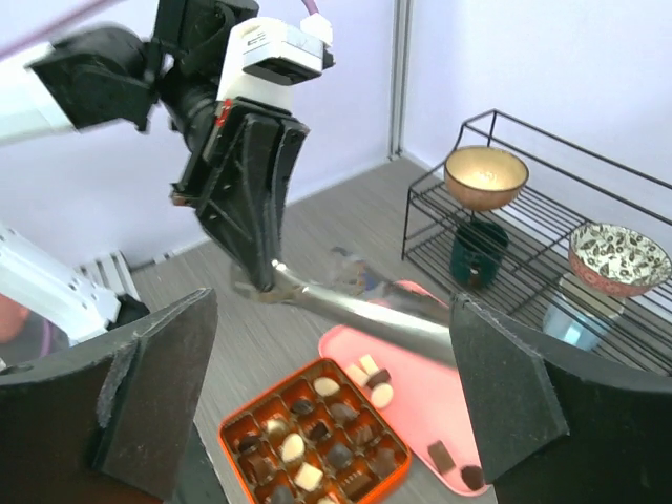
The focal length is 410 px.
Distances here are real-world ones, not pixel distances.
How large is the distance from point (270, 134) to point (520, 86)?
2.093 feet

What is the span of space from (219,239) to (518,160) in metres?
0.531

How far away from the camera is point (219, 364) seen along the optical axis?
2.132 feet

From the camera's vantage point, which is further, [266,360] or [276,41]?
[266,360]

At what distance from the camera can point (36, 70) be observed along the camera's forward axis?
0.303m

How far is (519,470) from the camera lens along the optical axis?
0.302 ft

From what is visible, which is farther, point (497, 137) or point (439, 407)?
point (497, 137)

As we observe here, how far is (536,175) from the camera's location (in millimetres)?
799

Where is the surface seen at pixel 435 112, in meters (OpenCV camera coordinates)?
(0.227, -0.323, 0.955)

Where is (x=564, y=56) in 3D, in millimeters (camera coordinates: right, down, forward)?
(368, -317, 661)

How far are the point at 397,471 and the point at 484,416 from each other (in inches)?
16.35

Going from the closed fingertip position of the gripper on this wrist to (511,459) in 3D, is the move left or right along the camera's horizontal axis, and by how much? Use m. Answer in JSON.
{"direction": "right", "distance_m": 0.044}

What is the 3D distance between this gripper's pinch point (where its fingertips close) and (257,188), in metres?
0.168

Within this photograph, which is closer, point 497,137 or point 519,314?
point 519,314

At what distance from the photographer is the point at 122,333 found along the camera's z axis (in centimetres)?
10.0

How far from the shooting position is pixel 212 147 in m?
0.286

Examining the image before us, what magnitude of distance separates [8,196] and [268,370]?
0.520 meters

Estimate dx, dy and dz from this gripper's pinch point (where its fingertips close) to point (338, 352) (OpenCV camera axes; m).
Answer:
(0.004, 0.142, 0.503)

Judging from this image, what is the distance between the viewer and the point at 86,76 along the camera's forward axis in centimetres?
30.7

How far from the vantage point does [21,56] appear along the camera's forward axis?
1.061 feet

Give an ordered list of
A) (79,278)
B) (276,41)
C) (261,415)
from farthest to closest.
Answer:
(261,415) → (79,278) → (276,41)

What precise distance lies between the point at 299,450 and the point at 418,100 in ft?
2.655

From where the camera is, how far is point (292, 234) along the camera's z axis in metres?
0.863

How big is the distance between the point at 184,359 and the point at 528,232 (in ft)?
2.729

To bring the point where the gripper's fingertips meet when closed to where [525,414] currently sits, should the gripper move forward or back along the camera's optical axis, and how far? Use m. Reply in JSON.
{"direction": "back", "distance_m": 0.060}

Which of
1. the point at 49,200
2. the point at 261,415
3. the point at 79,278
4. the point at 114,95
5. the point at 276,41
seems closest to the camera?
the point at 276,41

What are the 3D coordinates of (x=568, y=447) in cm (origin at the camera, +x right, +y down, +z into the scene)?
(4.1, 3.5, 7.3)
